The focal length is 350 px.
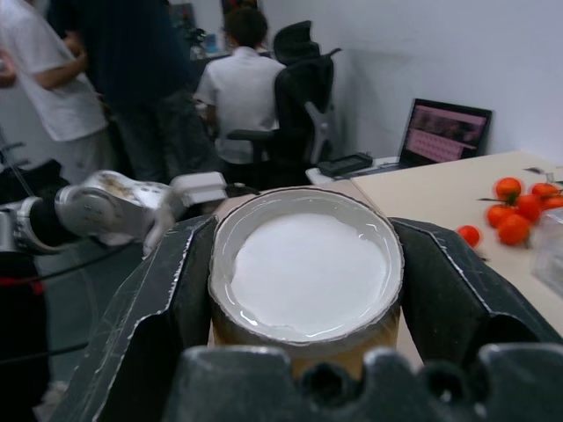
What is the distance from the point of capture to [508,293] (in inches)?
2.41

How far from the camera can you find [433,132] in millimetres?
995

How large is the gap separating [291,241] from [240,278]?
0.062 feet

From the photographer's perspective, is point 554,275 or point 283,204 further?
point 554,275

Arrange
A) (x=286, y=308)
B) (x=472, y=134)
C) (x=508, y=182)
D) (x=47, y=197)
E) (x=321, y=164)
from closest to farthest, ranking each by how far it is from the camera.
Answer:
(x=286, y=308) < (x=47, y=197) < (x=508, y=182) < (x=472, y=134) < (x=321, y=164)

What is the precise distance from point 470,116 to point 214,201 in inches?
32.32

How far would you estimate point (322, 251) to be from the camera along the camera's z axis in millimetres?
95

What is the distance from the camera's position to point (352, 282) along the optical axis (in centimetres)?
8.6

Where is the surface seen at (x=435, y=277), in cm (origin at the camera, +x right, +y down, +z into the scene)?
(3.4, 1.5, 7.4)

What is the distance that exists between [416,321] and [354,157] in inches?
44.47

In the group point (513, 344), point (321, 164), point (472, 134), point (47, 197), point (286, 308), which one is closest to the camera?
point (513, 344)

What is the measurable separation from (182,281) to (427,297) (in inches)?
2.12

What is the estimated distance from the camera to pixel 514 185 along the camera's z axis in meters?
0.520

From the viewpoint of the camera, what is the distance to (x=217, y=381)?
5.1 centimetres

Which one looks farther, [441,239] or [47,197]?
[47,197]

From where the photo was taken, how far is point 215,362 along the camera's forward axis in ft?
0.174

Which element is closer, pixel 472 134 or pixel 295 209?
pixel 295 209

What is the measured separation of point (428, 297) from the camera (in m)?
0.077

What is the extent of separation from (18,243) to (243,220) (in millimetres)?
381

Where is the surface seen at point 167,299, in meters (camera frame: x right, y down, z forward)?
(-0.019, 0.016, 0.060)

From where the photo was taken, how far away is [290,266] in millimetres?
92

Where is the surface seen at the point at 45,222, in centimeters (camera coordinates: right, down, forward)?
(-24.5, 1.4, 36.2)

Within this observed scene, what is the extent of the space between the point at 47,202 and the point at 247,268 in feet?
1.174
